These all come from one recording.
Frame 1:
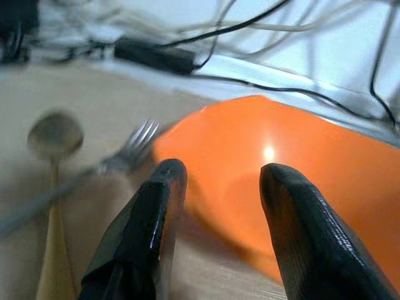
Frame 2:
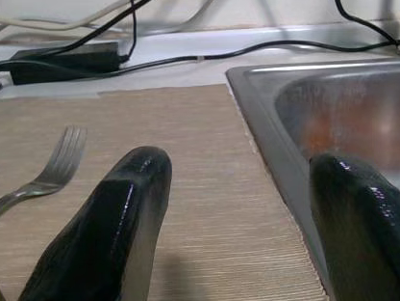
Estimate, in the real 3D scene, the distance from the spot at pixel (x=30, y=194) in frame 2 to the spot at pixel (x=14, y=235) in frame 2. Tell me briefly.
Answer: Looks like 0.040 metres.
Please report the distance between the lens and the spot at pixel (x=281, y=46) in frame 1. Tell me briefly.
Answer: Close to 0.444 metres.
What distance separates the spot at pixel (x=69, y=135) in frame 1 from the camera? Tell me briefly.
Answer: 0.222 metres from the camera.
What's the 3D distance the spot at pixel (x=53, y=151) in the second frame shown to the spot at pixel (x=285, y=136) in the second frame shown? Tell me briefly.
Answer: About 0.189 metres, straight-line.
